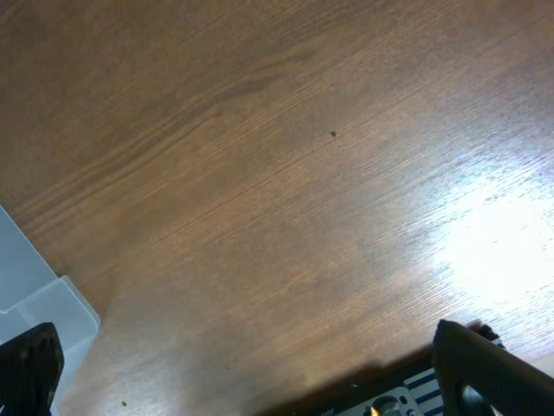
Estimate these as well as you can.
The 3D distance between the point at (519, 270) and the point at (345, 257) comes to 170 mm.
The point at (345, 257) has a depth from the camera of 381 mm.
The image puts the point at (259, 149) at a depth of 353 mm.
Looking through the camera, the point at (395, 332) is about 402 mm away.
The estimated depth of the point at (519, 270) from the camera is 390 mm.
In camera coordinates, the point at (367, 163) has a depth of 359 mm.
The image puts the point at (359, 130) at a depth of 352 mm.
